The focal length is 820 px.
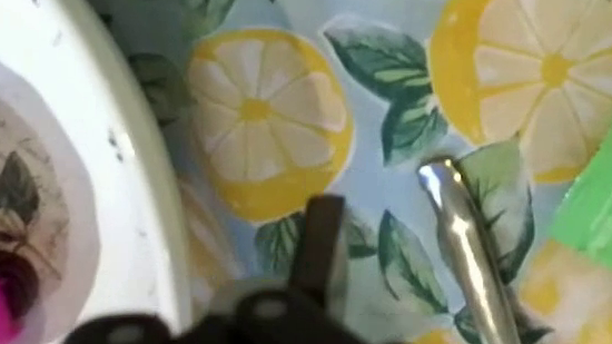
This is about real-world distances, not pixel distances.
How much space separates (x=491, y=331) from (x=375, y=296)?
0.05 m

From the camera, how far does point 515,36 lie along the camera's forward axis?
10.30 inches

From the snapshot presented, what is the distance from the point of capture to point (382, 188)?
0.998 feet

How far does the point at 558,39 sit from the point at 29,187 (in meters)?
0.25

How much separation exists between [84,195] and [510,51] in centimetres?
20.1

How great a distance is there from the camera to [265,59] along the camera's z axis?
312mm

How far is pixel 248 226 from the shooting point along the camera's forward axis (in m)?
0.33

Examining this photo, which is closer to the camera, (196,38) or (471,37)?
(471,37)

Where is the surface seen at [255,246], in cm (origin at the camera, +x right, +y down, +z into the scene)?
(-1.9, 2.9, 33.1)

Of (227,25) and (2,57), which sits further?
(2,57)

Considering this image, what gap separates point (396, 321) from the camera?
0.32 m

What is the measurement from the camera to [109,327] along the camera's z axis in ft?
0.37

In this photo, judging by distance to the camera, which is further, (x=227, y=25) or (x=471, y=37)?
(x=227, y=25)

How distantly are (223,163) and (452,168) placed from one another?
0.10 metres

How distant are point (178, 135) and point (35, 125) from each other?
7.2 centimetres

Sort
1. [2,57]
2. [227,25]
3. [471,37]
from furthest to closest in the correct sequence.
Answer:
[2,57]
[227,25]
[471,37]

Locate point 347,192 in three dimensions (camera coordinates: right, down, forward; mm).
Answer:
(16, 8, 312)

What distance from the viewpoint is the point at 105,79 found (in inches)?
10.30

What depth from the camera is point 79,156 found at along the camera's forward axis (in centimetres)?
36.5

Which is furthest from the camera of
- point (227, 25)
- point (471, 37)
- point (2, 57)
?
point (2, 57)

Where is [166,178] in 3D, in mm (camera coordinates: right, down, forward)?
(-45, 2, 279)

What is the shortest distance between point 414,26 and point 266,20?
0.06m

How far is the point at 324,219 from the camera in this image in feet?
0.48
